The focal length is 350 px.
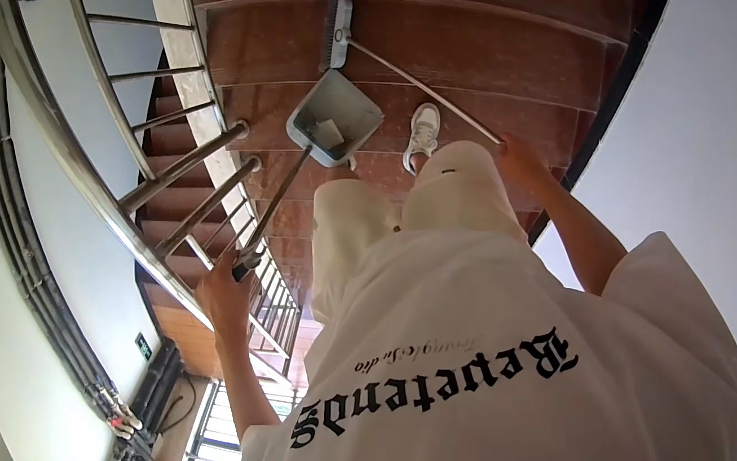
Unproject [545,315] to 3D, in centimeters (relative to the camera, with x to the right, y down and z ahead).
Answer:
(15.7, 7.7, 27.4)

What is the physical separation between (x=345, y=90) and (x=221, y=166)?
2.590 ft

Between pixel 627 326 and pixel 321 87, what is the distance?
3.925 ft

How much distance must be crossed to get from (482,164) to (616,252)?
37.7 centimetres

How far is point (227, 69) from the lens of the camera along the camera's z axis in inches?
47.59

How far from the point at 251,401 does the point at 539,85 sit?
1.44 meters

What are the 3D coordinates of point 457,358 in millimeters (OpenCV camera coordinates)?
(74, 109, 272)

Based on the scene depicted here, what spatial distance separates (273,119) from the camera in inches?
59.97

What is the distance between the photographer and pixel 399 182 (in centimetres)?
175.0

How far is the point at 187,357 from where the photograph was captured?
4.06 meters

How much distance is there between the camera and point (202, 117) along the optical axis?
137.9 cm

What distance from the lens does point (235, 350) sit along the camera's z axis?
1.594 ft

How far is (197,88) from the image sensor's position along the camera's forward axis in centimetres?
122.8

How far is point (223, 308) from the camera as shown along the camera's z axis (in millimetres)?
492

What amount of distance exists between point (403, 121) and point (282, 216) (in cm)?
117.9

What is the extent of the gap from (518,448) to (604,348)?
0.11 metres

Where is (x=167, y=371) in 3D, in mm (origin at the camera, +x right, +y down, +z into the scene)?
(-2803, 1937, 3894)

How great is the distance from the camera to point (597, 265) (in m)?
0.42
